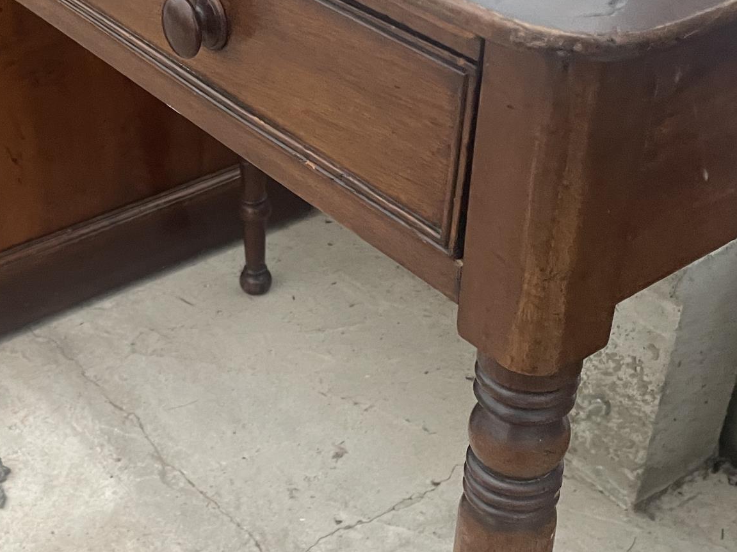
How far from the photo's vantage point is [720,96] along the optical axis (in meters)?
0.59

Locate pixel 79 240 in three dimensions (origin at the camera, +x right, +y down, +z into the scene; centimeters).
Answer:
(-44, -5, 176)

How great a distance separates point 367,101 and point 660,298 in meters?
0.77

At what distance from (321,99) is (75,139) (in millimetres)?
1113

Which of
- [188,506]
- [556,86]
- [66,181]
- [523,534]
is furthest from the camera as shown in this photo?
[66,181]

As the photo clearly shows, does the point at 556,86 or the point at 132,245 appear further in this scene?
the point at 132,245

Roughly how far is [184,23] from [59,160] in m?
1.04

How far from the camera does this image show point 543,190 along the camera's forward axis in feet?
1.83

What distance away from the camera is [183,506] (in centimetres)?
145

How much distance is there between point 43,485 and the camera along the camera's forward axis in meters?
1.47

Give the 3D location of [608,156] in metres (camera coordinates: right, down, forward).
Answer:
(0.11, -0.05, 0.55)

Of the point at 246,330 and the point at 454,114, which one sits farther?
the point at 246,330

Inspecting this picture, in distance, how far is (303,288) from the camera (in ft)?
6.12

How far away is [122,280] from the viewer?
6.06 ft

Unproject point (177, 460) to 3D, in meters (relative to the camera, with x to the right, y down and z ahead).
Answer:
(-0.25, 0.24, 1.52)

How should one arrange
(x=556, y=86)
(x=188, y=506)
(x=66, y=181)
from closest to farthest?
(x=556, y=86), (x=188, y=506), (x=66, y=181)

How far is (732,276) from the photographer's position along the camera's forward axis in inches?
52.9

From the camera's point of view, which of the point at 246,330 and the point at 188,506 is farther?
the point at 246,330

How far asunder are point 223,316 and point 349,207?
1.14 m

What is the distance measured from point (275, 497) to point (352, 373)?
0.89 ft

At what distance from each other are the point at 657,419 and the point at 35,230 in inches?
36.1

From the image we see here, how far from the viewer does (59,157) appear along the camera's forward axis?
1686mm

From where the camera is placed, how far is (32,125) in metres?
1.63
